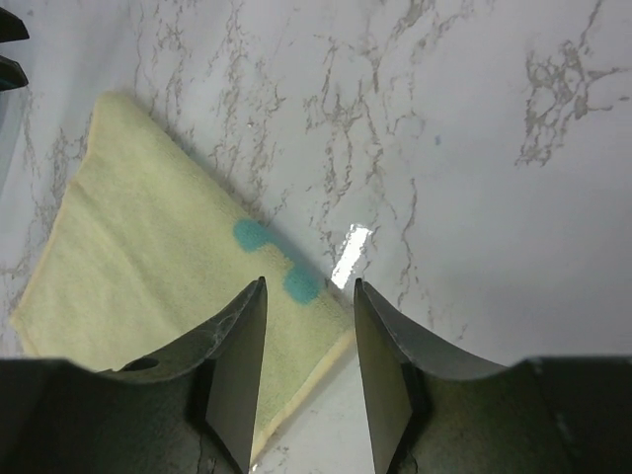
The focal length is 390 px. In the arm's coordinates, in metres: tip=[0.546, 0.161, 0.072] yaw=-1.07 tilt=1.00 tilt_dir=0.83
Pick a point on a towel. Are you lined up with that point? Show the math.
Towel: at (152, 249)
Spot straight below the gripper: (359, 283)
Error right in the image ≈ -0.155 m
Error up in the image ≈ 0.020 m
Image right, in the arm's axes = (cos(yaw), sin(yaw)) = (cos(-1.07), sin(-1.07)) = (0.480, -0.877)
Image up, in the arm's axes = (-sin(yaw), cos(yaw)) = (0.877, 0.480)
Move = error right * image right + error up * image up = -0.155 * (0.480, -0.877) + 0.020 * (0.877, 0.480) = (-0.057, 0.146) m
Target = tip + move = (0.546, 0.161) + (-0.057, 0.146) = (0.489, 0.307) m
Distance to move = sqrt((-0.057)^2 + 0.146^2) = 0.157 m
Lined up (within 0.02 m)? 0.157 >= 0.02, so no
